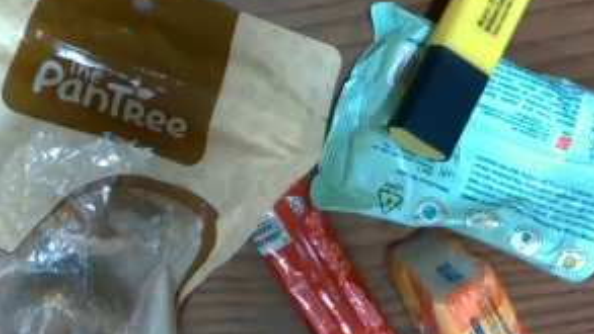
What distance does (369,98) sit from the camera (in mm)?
248

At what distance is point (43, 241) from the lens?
219 millimetres

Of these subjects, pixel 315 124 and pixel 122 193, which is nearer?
pixel 122 193

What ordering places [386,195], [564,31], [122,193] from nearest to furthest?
[122,193]
[386,195]
[564,31]

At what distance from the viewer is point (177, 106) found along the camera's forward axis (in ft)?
0.73

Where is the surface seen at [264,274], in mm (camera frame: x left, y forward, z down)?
(14, 269, 43)

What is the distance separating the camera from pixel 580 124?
0.847ft

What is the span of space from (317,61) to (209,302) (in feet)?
0.35

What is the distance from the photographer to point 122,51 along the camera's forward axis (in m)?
0.22

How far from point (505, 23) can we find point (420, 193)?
0.219 ft

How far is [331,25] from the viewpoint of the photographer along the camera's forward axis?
0.826 ft

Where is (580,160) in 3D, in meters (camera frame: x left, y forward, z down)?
(-0.105, 0.259, -0.003)

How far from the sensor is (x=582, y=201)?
25.8 centimetres

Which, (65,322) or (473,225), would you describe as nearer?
(65,322)

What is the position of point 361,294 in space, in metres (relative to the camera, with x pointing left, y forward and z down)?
(-0.025, 0.268, 0.050)

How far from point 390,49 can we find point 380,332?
0.11 m

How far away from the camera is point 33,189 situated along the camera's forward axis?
21.4cm

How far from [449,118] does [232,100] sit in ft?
0.24

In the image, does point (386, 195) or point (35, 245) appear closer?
point (35, 245)

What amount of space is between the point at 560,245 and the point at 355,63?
0.330ft

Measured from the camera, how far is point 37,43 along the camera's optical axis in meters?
0.21

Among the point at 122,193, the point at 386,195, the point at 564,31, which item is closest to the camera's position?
the point at 122,193

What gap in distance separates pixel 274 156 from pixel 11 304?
10.7 cm
